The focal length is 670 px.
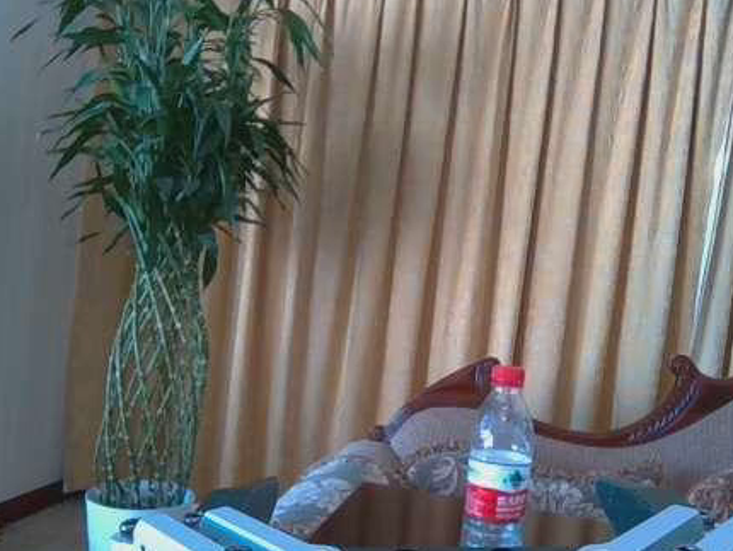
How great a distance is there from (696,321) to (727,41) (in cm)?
101.7

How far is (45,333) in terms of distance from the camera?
2.81 m

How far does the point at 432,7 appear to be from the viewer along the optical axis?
8.801 ft

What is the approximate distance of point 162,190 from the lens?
2042mm

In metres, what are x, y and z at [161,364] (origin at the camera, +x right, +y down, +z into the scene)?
(-0.636, 0.279, 2.107)

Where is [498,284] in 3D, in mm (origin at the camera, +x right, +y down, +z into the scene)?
(512, 35, 2578)

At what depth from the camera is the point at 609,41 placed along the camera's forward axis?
8.289ft

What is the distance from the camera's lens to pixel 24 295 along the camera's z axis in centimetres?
268.2

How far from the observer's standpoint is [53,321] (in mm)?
2848

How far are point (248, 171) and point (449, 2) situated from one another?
3.598ft

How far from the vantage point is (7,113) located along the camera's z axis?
254.4 cm

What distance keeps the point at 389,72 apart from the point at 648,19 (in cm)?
98.2

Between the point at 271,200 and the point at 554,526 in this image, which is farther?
the point at 271,200

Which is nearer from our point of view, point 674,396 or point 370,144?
point 674,396

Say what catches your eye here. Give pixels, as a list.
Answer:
- clear bottle (496, 459)

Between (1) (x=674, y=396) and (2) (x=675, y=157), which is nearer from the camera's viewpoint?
(1) (x=674, y=396)

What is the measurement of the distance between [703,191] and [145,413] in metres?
2.07

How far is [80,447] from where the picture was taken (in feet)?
9.62
